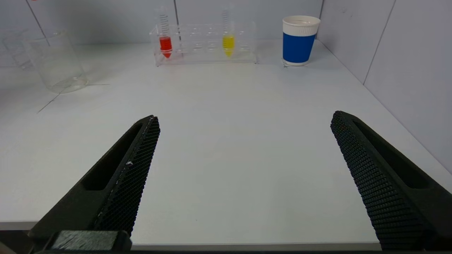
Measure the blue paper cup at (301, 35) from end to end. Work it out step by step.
True size ≈ 11.1 cm
Endpoints: (301, 15), (301, 65)
Size in pixels = 65 − 15 = 50 px
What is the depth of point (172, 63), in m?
0.55
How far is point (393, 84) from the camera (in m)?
0.36
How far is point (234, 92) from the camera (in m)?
0.44
